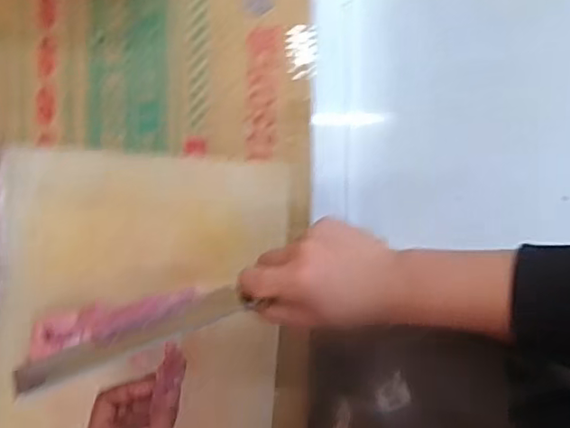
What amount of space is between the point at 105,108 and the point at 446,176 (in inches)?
43.27

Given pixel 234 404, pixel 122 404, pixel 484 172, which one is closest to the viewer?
pixel 122 404

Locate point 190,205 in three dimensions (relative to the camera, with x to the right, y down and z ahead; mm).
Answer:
(-108, -8, 625)

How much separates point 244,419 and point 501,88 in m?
1.21

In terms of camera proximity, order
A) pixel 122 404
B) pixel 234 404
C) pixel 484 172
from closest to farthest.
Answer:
pixel 122 404 < pixel 234 404 < pixel 484 172

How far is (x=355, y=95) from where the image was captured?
5.019 ft

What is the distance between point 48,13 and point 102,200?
0.763 feet

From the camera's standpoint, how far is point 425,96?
153.1cm

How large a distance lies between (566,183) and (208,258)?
1.20m

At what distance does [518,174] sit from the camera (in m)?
1.51

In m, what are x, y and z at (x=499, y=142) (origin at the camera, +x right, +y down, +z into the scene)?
(0.559, -0.186, 1.520)

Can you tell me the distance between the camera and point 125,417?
1.603 ft

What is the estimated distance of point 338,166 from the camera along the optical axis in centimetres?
152.9

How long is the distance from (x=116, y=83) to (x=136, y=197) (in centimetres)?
13.4

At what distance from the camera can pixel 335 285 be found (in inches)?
16.63

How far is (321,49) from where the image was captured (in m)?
1.52

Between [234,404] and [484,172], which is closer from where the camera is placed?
[234,404]

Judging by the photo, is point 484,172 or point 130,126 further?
point 484,172

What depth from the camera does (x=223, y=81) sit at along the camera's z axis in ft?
2.09

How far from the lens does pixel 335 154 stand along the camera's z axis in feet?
5.01

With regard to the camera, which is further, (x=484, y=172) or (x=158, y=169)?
(x=484, y=172)

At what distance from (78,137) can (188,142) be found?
0.425ft

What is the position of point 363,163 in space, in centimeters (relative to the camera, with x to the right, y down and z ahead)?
(20.8, -13.2, 154.0)
